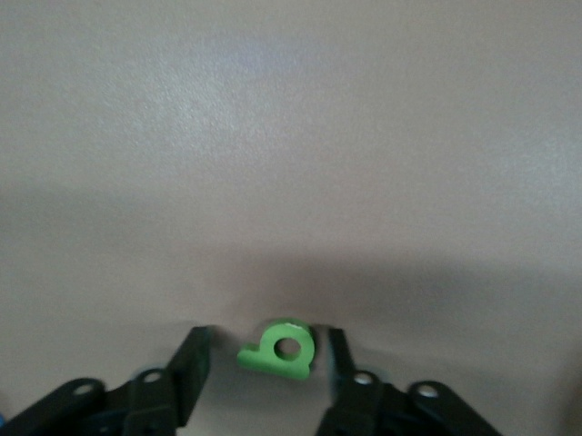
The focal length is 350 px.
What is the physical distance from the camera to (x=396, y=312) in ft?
0.514

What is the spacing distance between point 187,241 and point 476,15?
16.0cm

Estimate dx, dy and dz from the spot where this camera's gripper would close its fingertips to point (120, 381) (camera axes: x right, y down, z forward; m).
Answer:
(-0.071, 0.018, 0.002)

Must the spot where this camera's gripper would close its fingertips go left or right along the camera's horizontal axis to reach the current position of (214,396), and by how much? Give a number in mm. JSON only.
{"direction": "left", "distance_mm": 26}

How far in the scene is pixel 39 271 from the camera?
0.165 metres

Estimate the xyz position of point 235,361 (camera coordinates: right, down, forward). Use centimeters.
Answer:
(-2.7, 6.6, 16.2)

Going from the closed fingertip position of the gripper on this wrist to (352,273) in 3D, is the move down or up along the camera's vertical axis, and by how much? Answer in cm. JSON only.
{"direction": "up", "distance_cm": 3.5}

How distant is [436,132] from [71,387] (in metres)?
0.164

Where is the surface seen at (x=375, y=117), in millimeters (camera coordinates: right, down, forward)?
(36, -44, 153)

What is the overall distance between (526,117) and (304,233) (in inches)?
4.23

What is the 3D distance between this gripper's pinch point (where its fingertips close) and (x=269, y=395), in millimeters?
22

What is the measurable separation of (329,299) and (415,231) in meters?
0.048

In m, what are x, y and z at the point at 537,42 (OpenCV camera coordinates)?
(0.104, -0.075, 0.148)

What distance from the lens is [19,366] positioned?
0.168 m

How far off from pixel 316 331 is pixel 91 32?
0.558 feet

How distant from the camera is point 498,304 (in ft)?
0.505

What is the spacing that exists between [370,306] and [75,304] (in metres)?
0.137

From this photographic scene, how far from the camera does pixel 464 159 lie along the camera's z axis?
151mm

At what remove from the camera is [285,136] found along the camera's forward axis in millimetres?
155

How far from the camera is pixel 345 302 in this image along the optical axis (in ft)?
0.517

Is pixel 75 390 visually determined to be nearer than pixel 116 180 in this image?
Yes

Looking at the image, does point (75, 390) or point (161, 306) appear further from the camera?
point (161, 306)

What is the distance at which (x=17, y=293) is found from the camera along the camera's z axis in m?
0.166

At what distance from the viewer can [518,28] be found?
0.148 metres

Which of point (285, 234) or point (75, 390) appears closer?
point (75, 390)
